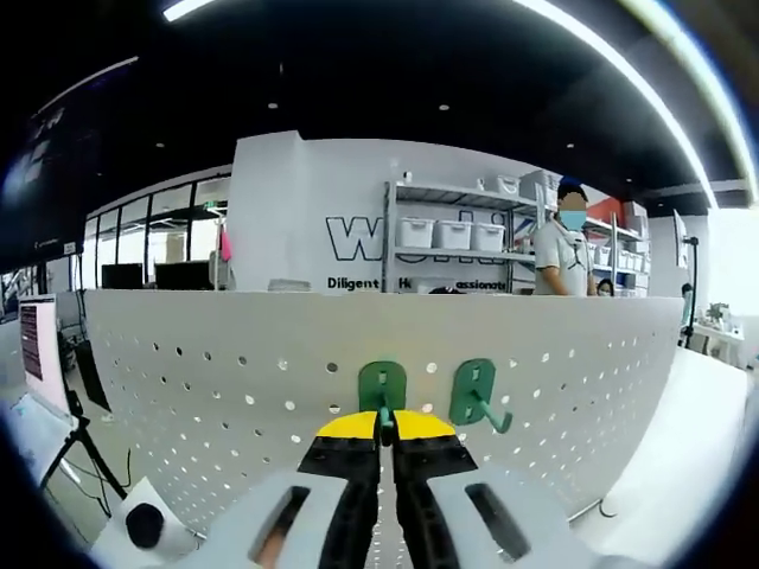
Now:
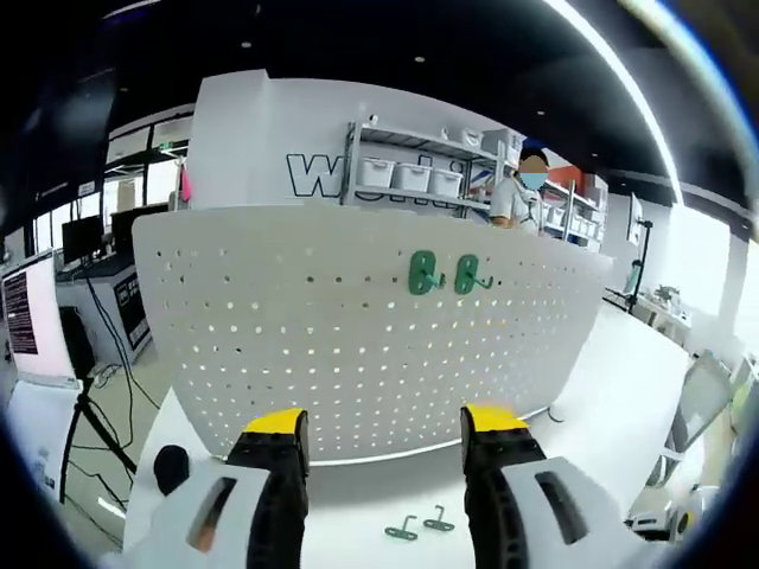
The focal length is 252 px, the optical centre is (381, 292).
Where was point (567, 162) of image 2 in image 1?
[605, 195]
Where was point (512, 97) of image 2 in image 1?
[541, 134]
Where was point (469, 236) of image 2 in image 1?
[472, 328]
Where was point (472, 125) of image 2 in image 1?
[507, 171]
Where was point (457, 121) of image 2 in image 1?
[491, 169]
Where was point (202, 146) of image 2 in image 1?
[240, 208]
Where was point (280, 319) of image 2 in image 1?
[199, 433]
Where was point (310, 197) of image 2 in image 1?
[350, 261]
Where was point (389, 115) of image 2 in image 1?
[423, 170]
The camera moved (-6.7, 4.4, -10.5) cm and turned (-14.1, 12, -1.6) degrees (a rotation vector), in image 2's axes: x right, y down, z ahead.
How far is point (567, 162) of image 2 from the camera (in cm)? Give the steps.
In image 1: (605, 195)
Lens distortion: too large to triangulate
Depth ≈ 289.2 cm
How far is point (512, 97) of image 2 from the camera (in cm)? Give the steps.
In image 1: (541, 134)
Lens distortion: too large to triangulate
Depth ≈ 188.6 cm
